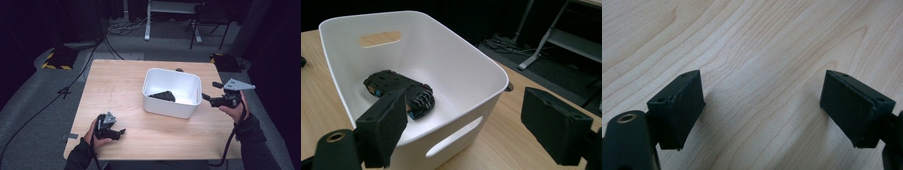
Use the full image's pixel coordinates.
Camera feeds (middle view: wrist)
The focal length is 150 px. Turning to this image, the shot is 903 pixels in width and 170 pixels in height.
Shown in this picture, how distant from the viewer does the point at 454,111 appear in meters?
0.32

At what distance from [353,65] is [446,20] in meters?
1.50

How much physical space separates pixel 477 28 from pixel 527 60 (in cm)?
63.4

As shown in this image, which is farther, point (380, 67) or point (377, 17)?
point (380, 67)

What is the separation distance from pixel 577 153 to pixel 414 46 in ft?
1.09

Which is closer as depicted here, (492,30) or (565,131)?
(565,131)

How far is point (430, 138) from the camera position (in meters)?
0.13

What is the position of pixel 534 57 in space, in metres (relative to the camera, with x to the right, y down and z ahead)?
(0.905, -0.297, 1.676)

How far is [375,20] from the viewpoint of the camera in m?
0.27

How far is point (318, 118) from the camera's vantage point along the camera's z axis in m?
0.28

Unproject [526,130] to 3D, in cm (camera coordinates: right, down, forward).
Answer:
(15.3, 9.4, 31.4)

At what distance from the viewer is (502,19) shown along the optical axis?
6.412 ft

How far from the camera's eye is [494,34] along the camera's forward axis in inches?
80.49

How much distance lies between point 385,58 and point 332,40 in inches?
3.98

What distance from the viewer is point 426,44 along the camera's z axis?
1.093ft

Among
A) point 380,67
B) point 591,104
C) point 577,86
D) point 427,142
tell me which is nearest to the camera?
point 427,142

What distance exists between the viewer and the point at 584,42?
1.40 meters
